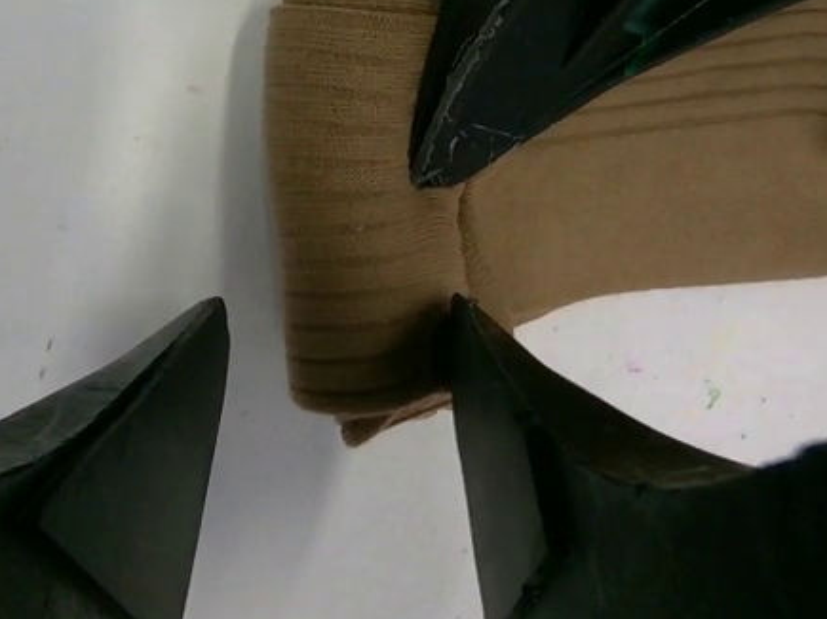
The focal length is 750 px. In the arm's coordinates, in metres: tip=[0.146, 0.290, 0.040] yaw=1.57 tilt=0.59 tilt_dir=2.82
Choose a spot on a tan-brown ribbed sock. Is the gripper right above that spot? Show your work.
Tan-brown ribbed sock: at (788, 150)
Spot straight below the gripper: (334, 316)
Offset right in the image: about 0.120 m
Offset up in the image: about 0.022 m
Image right, in the arm's axes = (cos(yaw), sin(yaw)) = (cos(1.57), sin(1.57)) = (0.001, 1.000)
Image up, in the arm's axes = (-sin(yaw), cos(yaw)) = (-1.000, 0.001)
Move = offset right * image right + offset up * image up = 0.120 * (0.001, 1.000) + 0.022 * (-1.000, 0.001) = (-0.022, 0.120) m
Goal = tip + move = (0.146, 0.290) + (-0.022, 0.120) = (0.124, 0.410) m
Distance to move = sqrt((-0.022)^2 + 0.120^2) = 0.122 m
Lined up (within 0.02 m)? 0.122 >= 0.02, so no
